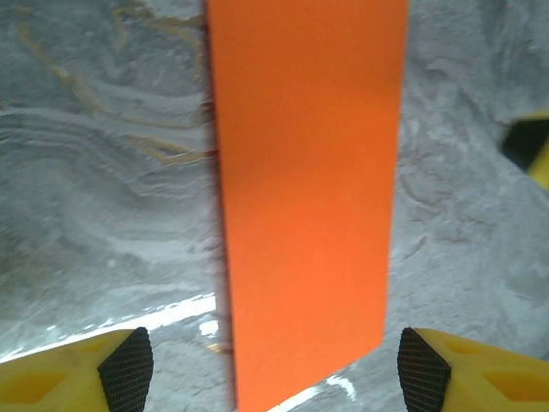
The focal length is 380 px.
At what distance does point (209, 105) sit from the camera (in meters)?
0.13

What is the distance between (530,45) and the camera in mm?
285

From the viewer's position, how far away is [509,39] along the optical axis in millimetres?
262

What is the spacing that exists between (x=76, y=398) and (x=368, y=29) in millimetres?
163

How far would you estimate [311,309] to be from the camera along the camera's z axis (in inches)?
7.10

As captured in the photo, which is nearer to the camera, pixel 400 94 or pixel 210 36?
pixel 210 36

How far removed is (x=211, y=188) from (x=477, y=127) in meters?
0.20

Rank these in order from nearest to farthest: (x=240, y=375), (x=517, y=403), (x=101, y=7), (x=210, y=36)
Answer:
(x=517, y=403) → (x=101, y=7) → (x=210, y=36) → (x=240, y=375)

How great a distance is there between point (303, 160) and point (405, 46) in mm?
90

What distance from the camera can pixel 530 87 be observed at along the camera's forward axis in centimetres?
29.7

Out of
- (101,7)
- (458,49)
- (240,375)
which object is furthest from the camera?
(458,49)

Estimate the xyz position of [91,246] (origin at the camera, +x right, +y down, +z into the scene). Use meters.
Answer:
(-0.055, 0.012, 0.114)

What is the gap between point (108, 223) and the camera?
4.56 inches

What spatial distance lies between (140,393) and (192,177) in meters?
0.07

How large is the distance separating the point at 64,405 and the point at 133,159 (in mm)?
75

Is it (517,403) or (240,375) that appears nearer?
(517,403)

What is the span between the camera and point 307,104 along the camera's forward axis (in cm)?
15.0

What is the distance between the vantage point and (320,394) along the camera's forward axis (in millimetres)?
198

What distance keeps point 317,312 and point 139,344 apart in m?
0.11

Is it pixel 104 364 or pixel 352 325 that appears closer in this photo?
pixel 104 364

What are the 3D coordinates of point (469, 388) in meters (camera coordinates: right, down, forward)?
(0.032, 0.030, 0.063)

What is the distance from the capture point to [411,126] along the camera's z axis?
0.678 ft

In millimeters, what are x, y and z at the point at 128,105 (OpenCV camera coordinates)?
(-44, -30, 114)
